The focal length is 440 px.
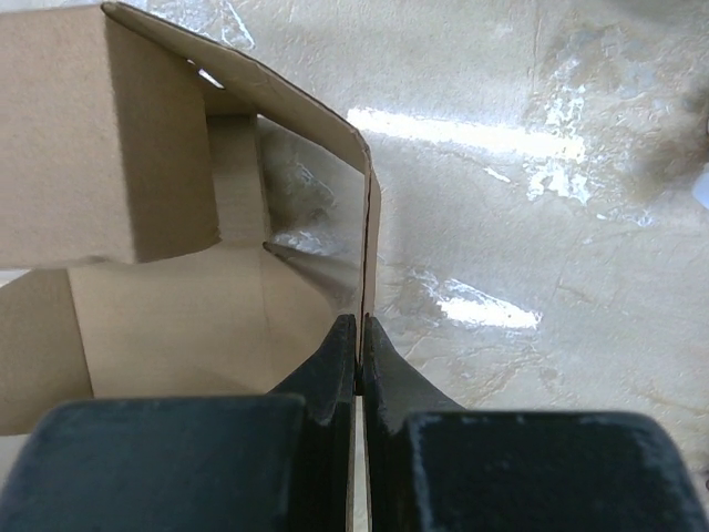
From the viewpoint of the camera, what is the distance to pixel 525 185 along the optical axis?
0.205m

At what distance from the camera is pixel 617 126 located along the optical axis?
197mm

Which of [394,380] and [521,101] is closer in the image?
[394,380]

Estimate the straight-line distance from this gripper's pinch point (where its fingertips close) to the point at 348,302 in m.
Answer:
0.069

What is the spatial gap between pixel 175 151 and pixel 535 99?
0.519 ft

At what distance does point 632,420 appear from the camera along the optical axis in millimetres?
33

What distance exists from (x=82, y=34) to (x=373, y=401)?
9.8cm

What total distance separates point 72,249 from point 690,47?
24.8 cm

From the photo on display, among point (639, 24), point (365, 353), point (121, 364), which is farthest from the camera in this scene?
point (121, 364)

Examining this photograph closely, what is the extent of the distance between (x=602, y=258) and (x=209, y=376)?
204 millimetres

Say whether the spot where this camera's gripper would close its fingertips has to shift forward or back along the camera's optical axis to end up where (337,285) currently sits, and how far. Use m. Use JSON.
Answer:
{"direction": "forward", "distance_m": 0.067}

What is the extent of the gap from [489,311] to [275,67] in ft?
0.507

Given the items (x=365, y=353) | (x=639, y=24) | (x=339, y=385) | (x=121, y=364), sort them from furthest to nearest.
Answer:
(x=121, y=364)
(x=639, y=24)
(x=365, y=353)
(x=339, y=385)

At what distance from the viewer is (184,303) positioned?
0.700 ft

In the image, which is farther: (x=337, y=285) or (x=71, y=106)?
(x=337, y=285)

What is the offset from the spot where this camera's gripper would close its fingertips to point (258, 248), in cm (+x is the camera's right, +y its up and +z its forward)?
(-4.9, 2.9, 6.1)

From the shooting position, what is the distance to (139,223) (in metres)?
0.103

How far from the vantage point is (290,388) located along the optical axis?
8.3cm

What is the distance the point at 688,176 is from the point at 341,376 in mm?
202

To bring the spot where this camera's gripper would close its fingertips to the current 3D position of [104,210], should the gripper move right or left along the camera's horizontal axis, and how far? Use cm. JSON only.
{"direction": "left", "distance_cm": 5.8}

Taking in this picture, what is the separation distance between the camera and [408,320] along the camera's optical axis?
221 mm

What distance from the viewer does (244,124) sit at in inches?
7.65

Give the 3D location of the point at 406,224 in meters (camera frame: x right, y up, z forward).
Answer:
(0.021, 0.023, 0.210)

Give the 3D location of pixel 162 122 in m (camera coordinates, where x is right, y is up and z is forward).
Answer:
(-0.051, 0.038, 0.110)

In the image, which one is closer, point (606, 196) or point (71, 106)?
point (71, 106)

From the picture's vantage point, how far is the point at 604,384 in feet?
0.738

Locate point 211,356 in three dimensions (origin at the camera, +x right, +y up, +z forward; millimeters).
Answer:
(-77, -42, 220)
